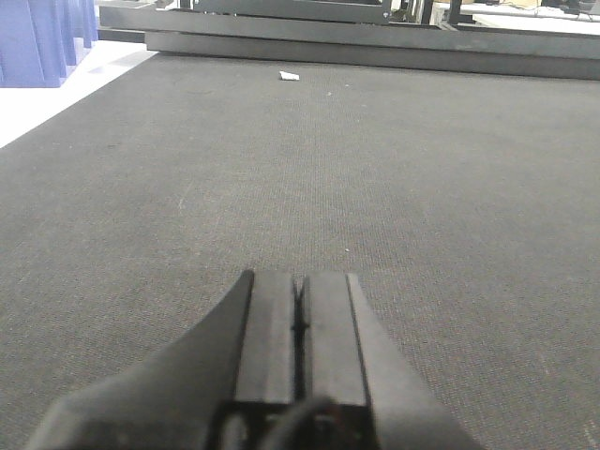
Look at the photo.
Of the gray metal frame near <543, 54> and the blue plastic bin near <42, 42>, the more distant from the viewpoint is the gray metal frame.
